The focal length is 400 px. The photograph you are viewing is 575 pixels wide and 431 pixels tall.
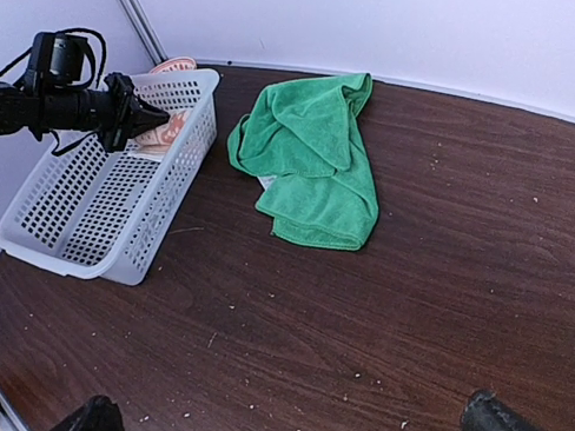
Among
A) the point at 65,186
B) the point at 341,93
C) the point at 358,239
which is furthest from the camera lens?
the point at 65,186

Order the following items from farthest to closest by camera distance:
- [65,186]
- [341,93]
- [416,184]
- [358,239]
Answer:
[65,186] → [341,93] → [416,184] → [358,239]

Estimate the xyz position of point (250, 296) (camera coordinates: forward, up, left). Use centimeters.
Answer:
(44.3, -9.1, 4.2)

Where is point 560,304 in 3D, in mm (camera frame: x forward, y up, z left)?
(339, -92, -281)

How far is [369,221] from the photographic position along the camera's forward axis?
44.9 centimetres

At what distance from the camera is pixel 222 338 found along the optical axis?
0.419 metres

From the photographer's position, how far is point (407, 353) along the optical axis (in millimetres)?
361

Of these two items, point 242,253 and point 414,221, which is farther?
point 242,253

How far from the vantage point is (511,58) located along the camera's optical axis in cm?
47.1

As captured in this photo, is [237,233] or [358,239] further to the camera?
[237,233]

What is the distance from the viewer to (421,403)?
12.94 inches

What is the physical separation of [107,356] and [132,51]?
2.260 feet

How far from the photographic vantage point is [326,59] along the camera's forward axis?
657 millimetres

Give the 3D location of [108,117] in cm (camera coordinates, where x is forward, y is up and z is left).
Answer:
(49.0, 13.2, 24.0)

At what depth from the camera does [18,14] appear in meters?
0.559

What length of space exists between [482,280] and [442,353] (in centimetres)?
9.0

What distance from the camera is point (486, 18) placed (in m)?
0.448

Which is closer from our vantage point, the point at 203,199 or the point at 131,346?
the point at 131,346

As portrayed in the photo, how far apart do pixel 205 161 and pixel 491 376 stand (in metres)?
0.478

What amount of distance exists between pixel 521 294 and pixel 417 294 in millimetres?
112

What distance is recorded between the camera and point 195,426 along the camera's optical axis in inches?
14.39

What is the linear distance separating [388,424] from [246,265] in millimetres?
240

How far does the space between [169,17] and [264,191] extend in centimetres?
50.4
